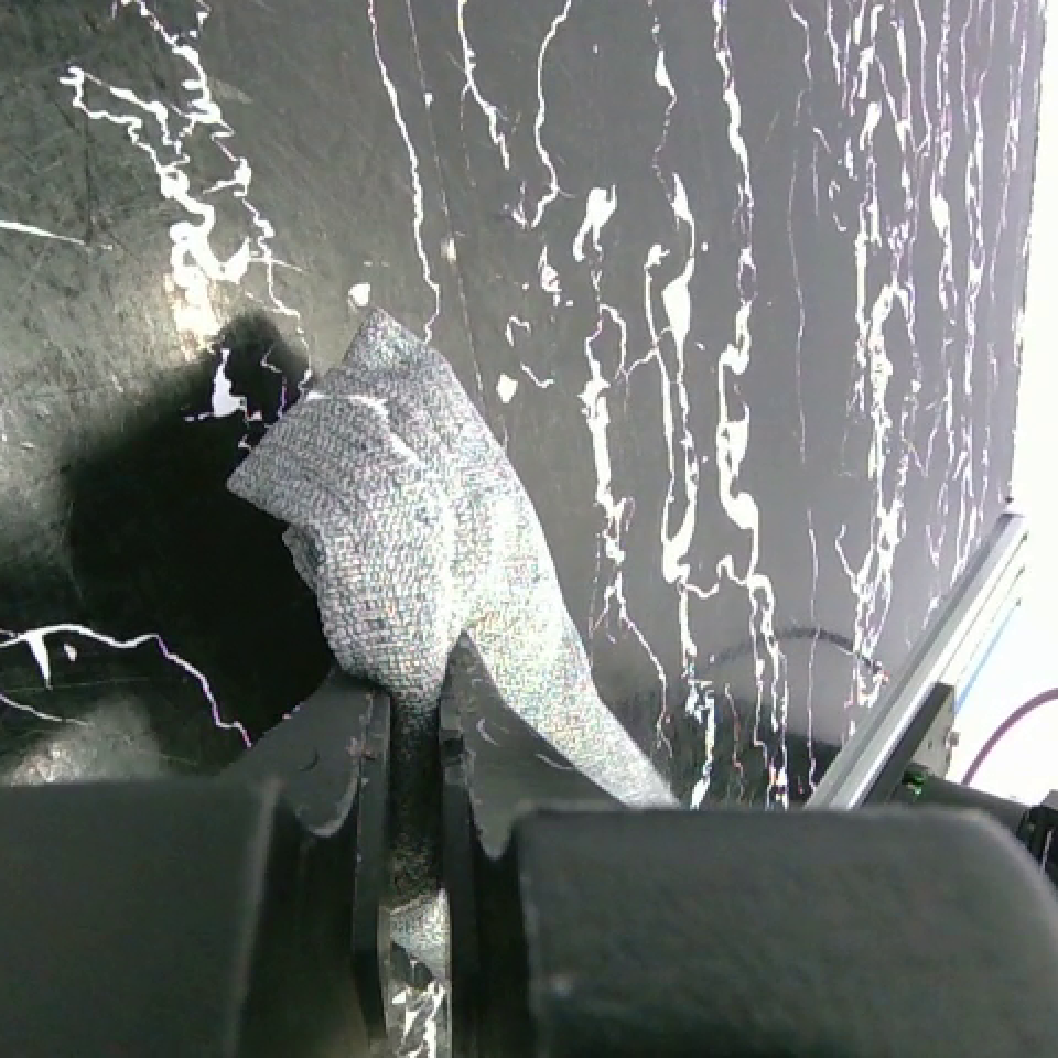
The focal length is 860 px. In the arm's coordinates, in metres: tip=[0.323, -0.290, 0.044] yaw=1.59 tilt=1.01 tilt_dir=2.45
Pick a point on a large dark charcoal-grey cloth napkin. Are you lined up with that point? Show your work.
Large dark charcoal-grey cloth napkin: at (415, 538)
Spot straight below the gripper: (305, 612)
Error right in the picture ≈ -0.018 m, after correcting for the viewing angle (in raw pixels, the point is right of the landing spot)
Error up in the picture ≈ 0.022 m
Picture right, in the arm's axes = (cos(yaw), sin(yaw)) = (cos(1.59), sin(1.59)) = (-0.019, 1.000)
Picture up, in the arm's axes = (-sin(yaw), cos(yaw)) = (-1.000, -0.019)
Move = error right · picture right + error up · picture up = -0.018 · (-0.019, 1.000) + 0.022 · (-1.000, -0.019) = (-0.022, -0.018) m
New position = tip + move = (0.323, -0.290) + (-0.022, -0.018) = (0.301, -0.308) m
Distance to move = √((-0.022)² + (-0.018)²) = 0.028 m
Lined up (within 0.02 m)? 0.028 ≥ 0.02, so no
